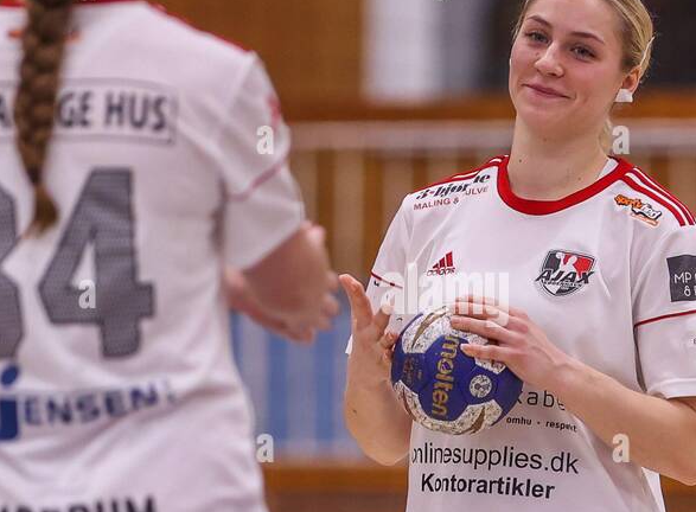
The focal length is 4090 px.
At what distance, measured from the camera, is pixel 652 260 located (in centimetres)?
681

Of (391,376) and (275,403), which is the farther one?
(275,403)

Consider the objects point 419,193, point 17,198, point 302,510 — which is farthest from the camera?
point 302,510

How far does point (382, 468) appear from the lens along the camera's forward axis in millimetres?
15861

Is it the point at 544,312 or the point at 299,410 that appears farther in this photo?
the point at 299,410

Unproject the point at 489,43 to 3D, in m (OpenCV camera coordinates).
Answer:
(0.65, -0.98, 18.88)

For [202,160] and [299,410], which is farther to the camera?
[299,410]

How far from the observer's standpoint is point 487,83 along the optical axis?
19.0 meters

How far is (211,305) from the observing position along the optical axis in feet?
20.2

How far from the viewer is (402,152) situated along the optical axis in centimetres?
1692

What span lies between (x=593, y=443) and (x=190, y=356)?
40.2 inches

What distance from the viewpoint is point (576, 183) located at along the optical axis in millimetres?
7025

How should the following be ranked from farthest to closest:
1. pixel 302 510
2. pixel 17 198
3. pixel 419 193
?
pixel 302 510, pixel 419 193, pixel 17 198

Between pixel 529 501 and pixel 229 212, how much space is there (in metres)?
0.93

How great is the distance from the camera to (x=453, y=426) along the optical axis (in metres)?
6.68

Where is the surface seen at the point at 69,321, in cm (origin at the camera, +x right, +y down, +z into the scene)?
(-40, 10, 594)

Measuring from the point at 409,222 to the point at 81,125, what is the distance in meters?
1.39

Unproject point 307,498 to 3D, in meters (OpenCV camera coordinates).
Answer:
(-0.16, 0.96, 16.16)

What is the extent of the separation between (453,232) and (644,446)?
0.67 m

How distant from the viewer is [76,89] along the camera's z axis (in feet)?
19.7

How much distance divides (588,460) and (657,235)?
15.5 inches

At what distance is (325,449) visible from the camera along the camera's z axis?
1627cm

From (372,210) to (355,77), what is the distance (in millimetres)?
1861
